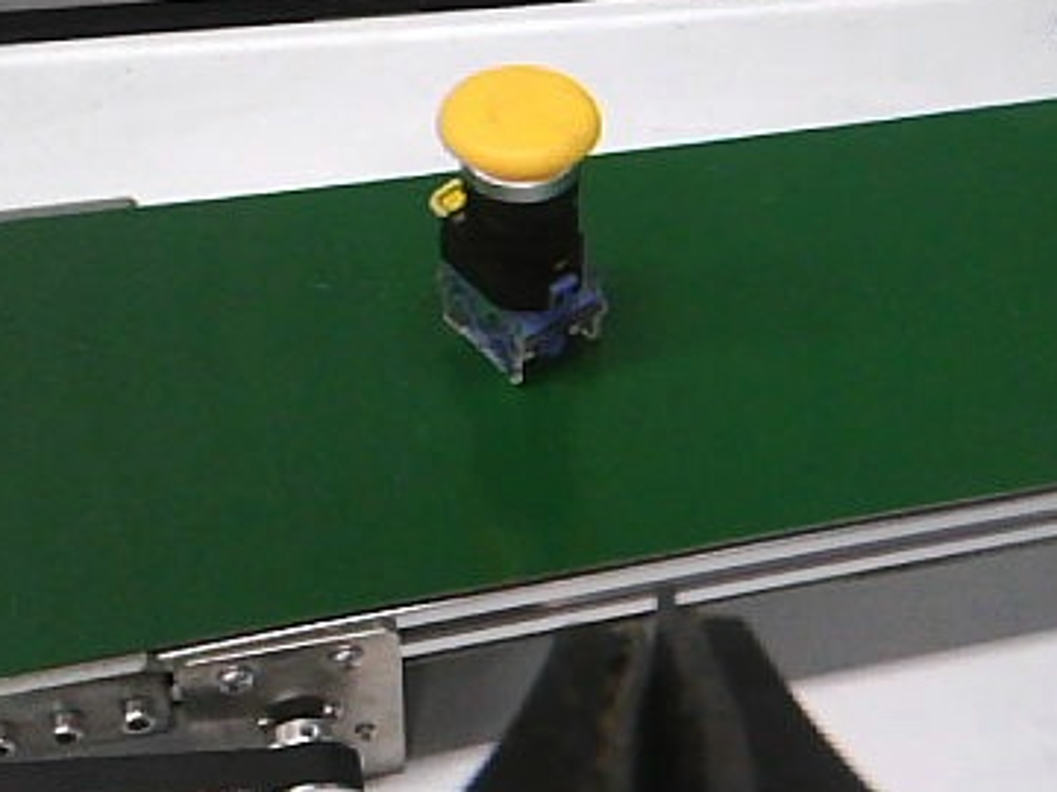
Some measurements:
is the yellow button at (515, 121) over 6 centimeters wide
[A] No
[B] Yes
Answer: A
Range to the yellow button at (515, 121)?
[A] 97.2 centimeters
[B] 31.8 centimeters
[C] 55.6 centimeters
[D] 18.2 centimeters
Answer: B
